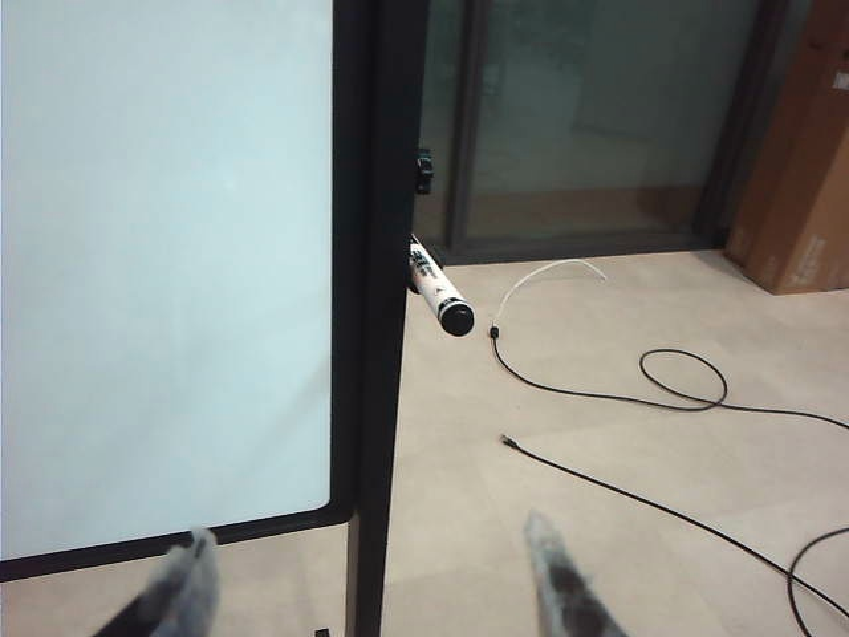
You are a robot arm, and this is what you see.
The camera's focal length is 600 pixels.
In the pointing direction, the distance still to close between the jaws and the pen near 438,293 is 17.0 cm.
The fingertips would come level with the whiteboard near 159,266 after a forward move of 17.9 cm.
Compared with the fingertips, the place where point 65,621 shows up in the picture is lower.
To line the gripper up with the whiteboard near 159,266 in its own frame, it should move 11.7 cm to the left and 4.1 cm down.
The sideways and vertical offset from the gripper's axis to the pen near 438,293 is 0.8 cm to the right and 4.9 cm down.
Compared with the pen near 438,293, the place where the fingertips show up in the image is lower.
